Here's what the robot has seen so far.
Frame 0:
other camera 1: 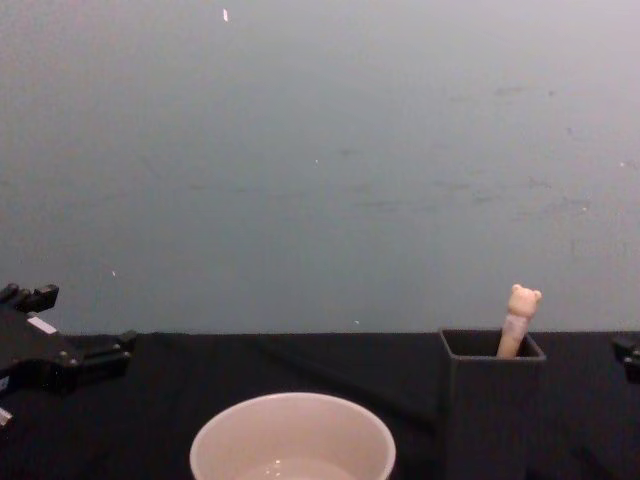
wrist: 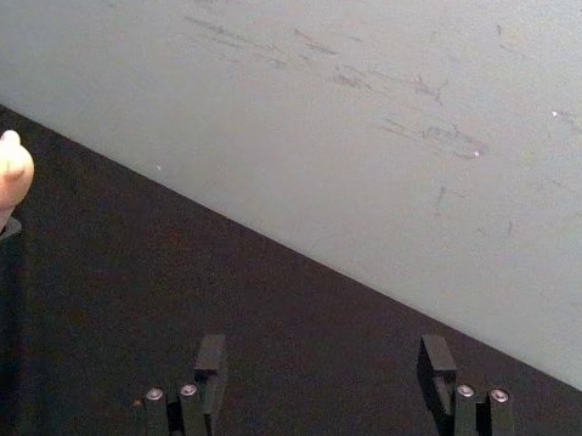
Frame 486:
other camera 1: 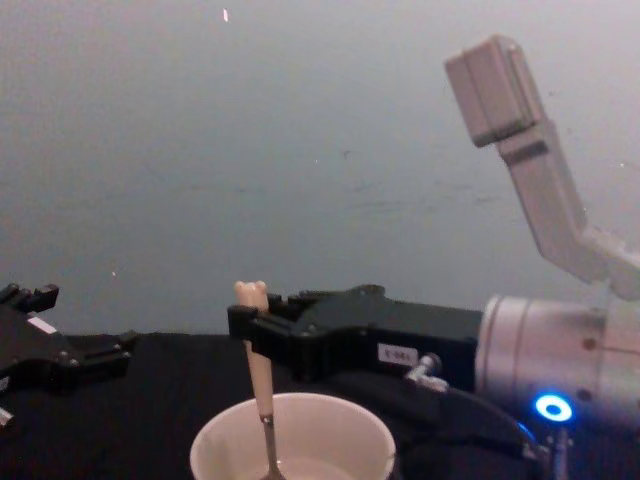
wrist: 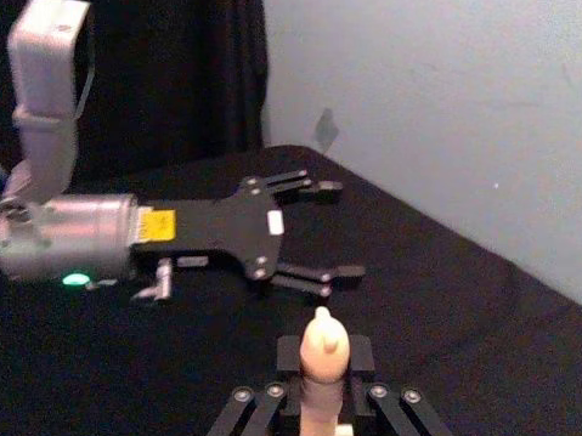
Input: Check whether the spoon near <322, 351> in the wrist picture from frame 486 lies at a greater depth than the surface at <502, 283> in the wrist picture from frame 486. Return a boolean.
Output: false
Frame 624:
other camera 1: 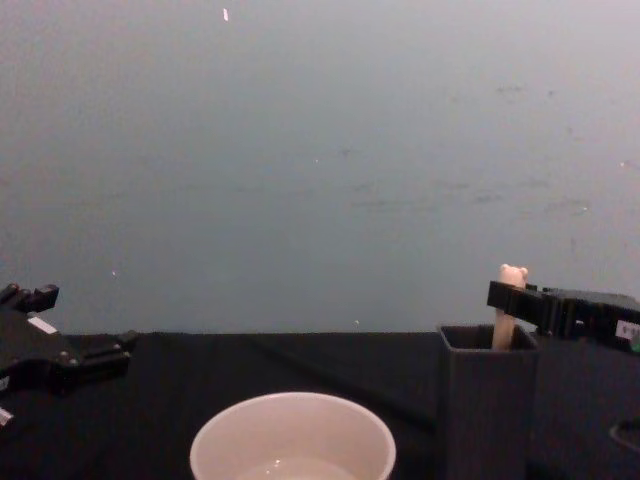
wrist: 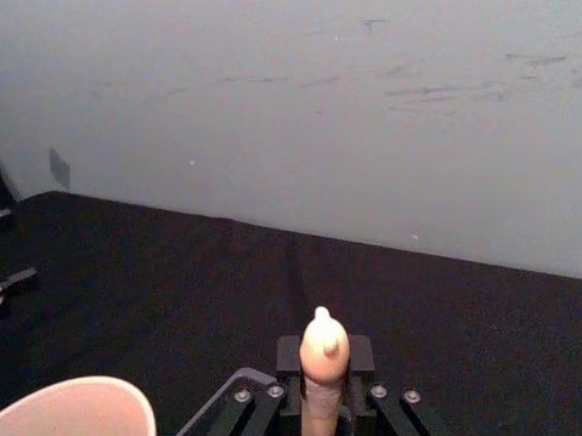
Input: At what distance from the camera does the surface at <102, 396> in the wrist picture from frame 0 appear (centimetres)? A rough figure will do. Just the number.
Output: 29
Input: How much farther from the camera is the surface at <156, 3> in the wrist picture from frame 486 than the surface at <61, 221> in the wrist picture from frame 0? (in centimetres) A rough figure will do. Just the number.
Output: 44
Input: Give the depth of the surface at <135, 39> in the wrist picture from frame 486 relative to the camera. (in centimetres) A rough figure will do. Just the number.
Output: 84
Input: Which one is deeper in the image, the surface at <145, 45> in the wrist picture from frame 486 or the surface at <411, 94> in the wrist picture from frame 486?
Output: surface at <145, 45> in the wrist picture from frame 486
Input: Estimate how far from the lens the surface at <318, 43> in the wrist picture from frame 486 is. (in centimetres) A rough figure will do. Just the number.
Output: 74
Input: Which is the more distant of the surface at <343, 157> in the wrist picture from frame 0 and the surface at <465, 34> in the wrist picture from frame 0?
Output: surface at <343, 157> in the wrist picture from frame 0
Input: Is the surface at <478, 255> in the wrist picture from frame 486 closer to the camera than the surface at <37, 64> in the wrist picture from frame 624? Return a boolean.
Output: true
